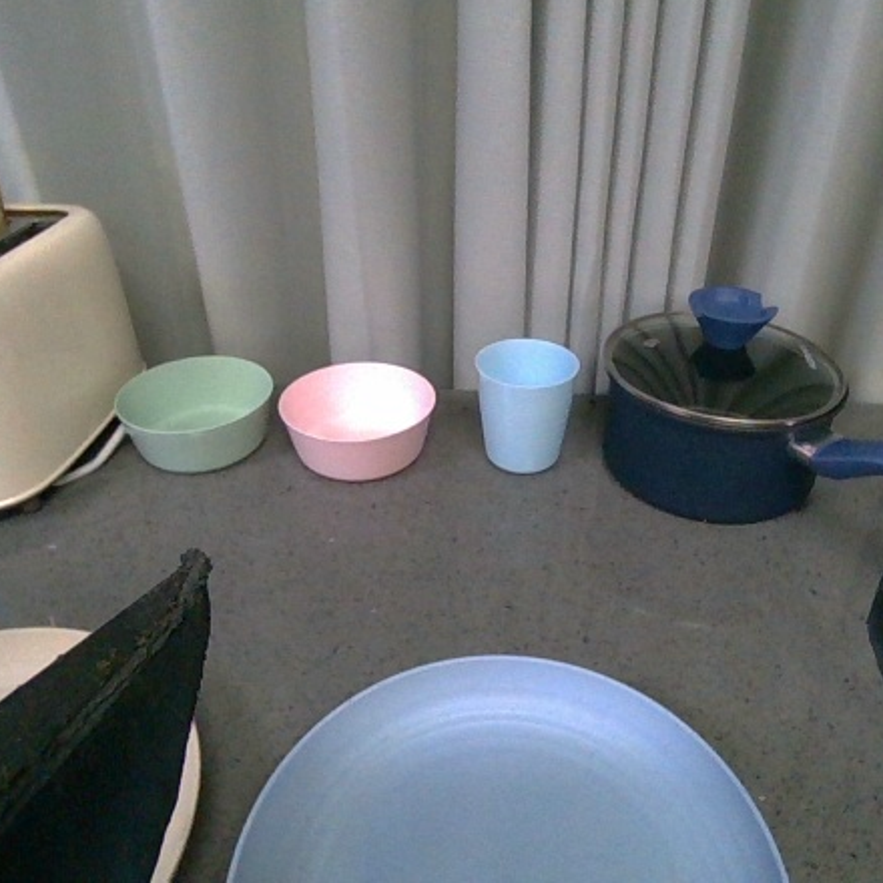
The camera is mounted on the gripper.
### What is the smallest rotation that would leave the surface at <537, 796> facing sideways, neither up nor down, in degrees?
88°.

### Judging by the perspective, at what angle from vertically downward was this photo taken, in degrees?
57°.

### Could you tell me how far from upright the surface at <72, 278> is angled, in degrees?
3°.

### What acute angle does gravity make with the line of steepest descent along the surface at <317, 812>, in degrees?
52°.

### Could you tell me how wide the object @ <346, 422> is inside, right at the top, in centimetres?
10.6 cm.

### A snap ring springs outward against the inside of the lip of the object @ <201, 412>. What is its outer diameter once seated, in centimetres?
10.6 cm.

